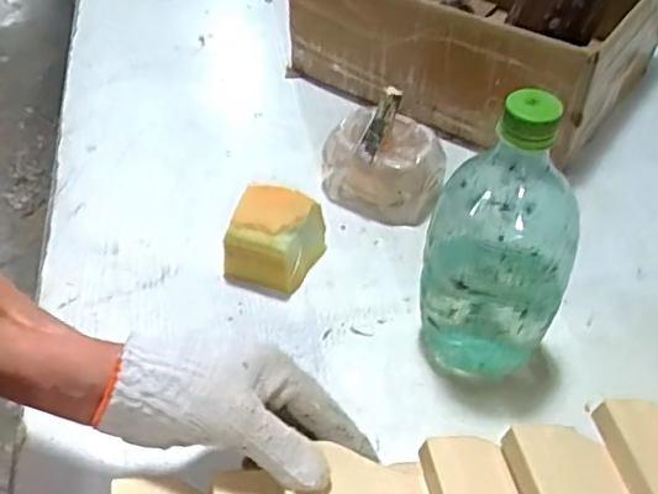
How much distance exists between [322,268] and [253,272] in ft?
0.213

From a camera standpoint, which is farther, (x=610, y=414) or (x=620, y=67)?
(x=620, y=67)

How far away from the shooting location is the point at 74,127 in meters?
0.684

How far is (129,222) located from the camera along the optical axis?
1.961 feet

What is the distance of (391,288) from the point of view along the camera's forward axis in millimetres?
544

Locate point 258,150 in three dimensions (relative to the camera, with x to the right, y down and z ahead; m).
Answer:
(-0.069, -0.096, 0.687)

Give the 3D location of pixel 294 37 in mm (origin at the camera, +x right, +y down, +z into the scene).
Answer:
(-37, -221, 736)

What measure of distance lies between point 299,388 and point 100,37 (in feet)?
1.937

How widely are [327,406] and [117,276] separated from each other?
0.258 m

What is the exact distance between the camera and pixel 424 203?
59.7 centimetres

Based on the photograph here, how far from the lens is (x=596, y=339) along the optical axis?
0.524 metres

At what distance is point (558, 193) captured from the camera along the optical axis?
1.378 feet

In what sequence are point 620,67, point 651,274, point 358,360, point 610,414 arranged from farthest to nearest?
point 620,67 → point 651,274 → point 358,360 → point 610,414

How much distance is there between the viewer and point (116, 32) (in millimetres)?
823

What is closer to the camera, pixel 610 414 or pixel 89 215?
pixel 610 414

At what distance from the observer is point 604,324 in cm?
53.2

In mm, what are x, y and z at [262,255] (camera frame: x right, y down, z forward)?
(-50, 6, 521)

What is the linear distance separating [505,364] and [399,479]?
0.142 meters

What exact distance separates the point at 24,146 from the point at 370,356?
72.95 inches

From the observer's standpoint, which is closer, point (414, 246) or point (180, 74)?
point (414, 246)

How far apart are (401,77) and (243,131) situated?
0.545 ft

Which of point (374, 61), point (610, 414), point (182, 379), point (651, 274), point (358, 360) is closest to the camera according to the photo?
point (182, 379)

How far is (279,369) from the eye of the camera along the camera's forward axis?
0.376m
